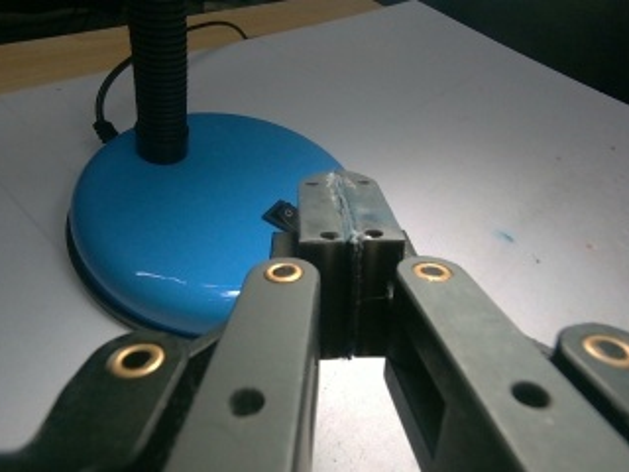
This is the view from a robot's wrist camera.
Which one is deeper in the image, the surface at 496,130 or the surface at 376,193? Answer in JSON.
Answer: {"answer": "surface at 496,130"}
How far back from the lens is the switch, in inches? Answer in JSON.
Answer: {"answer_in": 7.7}
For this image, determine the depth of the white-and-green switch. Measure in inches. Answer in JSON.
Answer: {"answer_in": null}
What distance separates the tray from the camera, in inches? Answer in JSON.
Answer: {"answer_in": null}
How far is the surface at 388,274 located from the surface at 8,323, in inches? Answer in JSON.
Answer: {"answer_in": 6.1}
